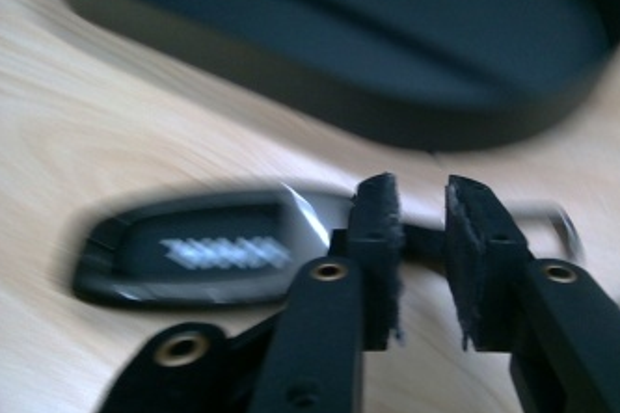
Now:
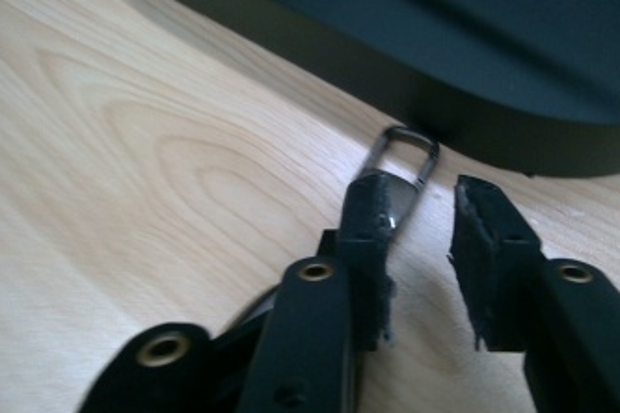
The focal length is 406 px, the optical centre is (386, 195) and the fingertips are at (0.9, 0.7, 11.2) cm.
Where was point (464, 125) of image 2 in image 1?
[375, 118]
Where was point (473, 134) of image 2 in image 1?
[383, 125]
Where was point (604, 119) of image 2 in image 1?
[496, 98]
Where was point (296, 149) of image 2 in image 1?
[214, 151]
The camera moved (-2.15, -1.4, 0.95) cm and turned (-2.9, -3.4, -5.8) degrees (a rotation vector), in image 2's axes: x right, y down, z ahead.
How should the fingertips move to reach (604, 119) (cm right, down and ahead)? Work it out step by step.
In image 1: (496, 98)
Lens distortion: small
Corrected for the turn = (496, 98) rotated by (2.9, 3.4, 5.8) degrees = (535, 87)
Disparity in x = 535 - 604 = -69 px
Pixels from centre = 535 - 386 = 149 px
Depth = (focal length · move right - pixels from centre · move ahead) / disparity = (406 · (-2.15) - 149 · 0.95) / (-69) = (-872.9 - 141.55) / (-69) = -1014.45 / (-69) = 14.7 cm
Right of the camera = (x - centre x) · depth / focal length = (604 - 386) · 14.7 / 406 = 7.9 cm
Down from the camera = (y - centre y) · depth / focal length = (119 - 195) · 14.7 / 406 = -2.8 cm
From the fingertips = (right, down, depth) - fingertips = (7.9, -2.8, 14.7) - (0.9, 0.7, 11.2) = (7.0, -3.5, 3.5) cm
Between the fingers? no
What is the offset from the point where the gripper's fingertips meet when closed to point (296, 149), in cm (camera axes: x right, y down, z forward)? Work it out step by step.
In image 1: (214, 151)
Lens distortion: small
Corrected for the turn = (214, 151) rotated by (2.9, 3.4, 5.8) degrees = (247, 116)
Disparity in x = 247 - 296 = -49 px
Pixels from centre = 247 - 386 = -139 px
Depth = (focal length · move right - pixels from centre · move ahead) / disparity = (406 · (-2.15) - (-139) · 0.95) / (-49) = (-872.9 - (-132.05)) / (-49) = -740.85 / (-49) = 15.1 cm
Right of the camera = (x - centre x) · depth / focal length = (296 - 386) · 15.1 / 406 = -3.3 cm
Down from the camera = (y - centre y) · depth / focal length = (149 - 195) · 15.1 / 406 = -1.7 cm
From the fingertips = (right, down, depth) - fingertips = (-3.3, -1.7, 15.1) - (0.9, 0.7, 11.2) = (-4.2, -2.4, 3.9) cm
Between the fingers? no
